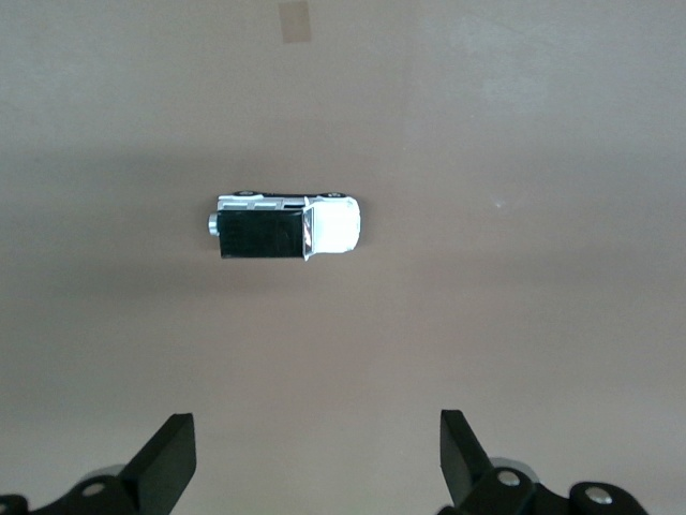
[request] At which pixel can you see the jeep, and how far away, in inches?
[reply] (286,225), 13.7 in
